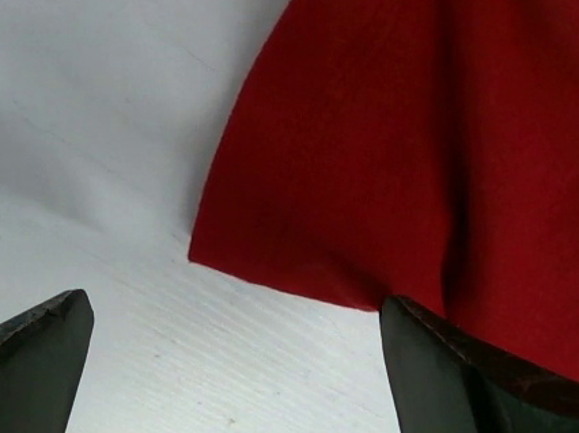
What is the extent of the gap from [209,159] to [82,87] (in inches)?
1.58

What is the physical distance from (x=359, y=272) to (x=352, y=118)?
0.05 metres

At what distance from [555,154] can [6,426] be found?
146mm

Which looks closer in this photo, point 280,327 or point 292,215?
point 292,215

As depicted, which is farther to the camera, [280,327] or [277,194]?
[280,327]

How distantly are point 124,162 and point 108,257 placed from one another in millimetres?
36

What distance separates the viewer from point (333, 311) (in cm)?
18.8

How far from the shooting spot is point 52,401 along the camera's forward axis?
11.9cm

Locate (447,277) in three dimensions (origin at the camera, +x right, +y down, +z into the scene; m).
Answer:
(0.049, 0.019, 0.169)

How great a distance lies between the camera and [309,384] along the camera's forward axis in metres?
0.21

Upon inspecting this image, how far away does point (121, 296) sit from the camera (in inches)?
7.13

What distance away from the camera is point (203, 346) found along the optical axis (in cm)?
19.5

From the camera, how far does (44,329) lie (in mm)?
116

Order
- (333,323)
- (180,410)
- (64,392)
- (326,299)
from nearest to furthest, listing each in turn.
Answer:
(64,392) < (326,299) < (333,323) < (180,410)

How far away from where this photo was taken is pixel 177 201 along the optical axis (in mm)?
163

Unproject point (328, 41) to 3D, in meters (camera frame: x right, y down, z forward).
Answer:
(0.009, -0.043, 0.135)

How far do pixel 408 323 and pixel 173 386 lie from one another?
11.7 centimetres

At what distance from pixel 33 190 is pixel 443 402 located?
129mm

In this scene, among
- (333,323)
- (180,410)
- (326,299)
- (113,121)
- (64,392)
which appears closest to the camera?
(64,392)

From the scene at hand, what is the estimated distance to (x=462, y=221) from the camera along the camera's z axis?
15.9 cm

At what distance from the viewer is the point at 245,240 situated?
16.3 centimetres

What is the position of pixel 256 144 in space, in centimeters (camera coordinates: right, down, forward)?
(-0.9, -2.0, 14.8)

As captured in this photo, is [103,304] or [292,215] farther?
[103,304]
